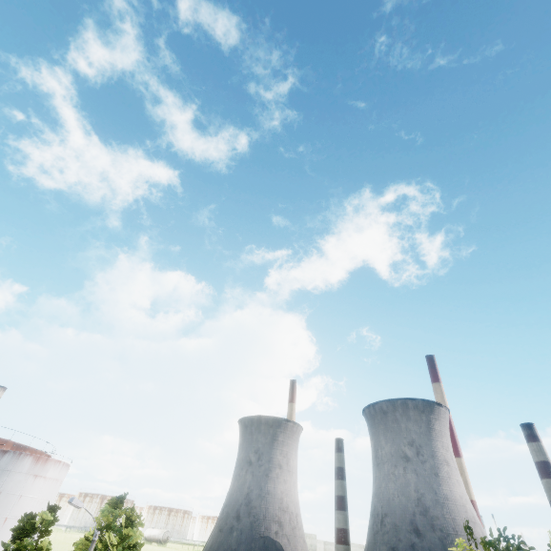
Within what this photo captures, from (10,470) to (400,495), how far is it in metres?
79.2

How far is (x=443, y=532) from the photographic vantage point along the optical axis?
63.0 metres

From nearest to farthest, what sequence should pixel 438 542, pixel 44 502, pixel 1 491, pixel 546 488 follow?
pixel 1 491
pixel 44 502
pixel 438 542
pixel 546 488

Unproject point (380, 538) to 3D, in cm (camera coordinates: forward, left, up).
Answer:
(6780, -2410, -6051)

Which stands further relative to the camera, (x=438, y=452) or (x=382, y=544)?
(x=438, y=452)

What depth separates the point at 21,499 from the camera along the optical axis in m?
47.9

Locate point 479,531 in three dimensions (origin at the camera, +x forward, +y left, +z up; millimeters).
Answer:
(65574, -45175, -57024)

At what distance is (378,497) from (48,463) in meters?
73.3

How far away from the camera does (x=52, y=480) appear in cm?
5239

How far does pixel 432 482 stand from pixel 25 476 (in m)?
83.0

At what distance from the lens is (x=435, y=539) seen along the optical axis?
62.4 m

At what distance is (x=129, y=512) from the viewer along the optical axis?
73.6ft

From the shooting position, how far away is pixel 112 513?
22165 millimetres

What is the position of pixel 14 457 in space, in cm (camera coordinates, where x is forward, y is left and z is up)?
(5034, 4373, -3091)

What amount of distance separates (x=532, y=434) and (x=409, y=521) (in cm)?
3706

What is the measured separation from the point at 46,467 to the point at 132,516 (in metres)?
44.0

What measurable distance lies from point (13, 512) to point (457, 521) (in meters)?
84.3

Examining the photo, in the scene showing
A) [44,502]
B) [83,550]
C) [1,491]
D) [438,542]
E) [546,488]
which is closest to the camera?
[83,550]

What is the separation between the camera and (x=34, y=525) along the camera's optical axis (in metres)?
27.7

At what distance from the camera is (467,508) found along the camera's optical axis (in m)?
68.6

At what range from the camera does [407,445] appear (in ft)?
255

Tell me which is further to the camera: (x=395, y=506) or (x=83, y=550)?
(x=395, y=506)

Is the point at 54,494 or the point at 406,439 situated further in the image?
the point at 406,439
